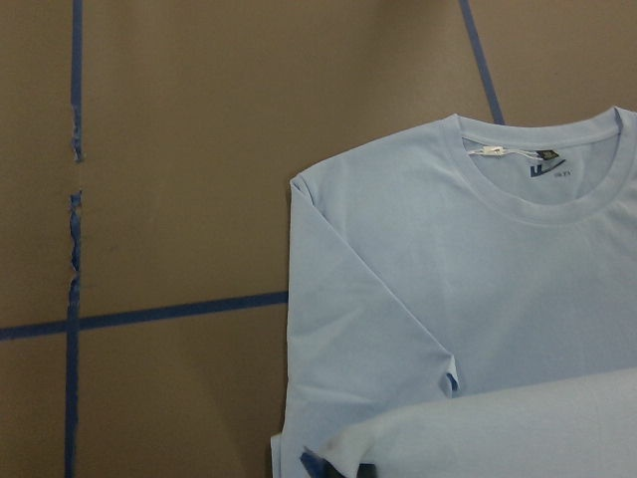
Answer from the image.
Can you tell how far the spot at (542, 84) is from the camera? 46.2 centimetres
In the actual world, the spot at (107, 243) is how far from the spot at (542, 84)? 44.0 centimetres
Depth-wise, the spot at (382, 180) or the spot at (337, 399): which comes first? The spot at (337, 399)
I'd like the distance from the camera to the spot at (506, 362). 38.1 centimetres
How far away from the viewer does the spot at (171, 80) sit? 44.9 centimetres
Next: the spot at (226, 22) or the spot at (107, 243), which is closer to the camera? The spot at (107, 243)
The spot at (506, 362) to the spot at (226, 22), how far? 41.8 centimetres
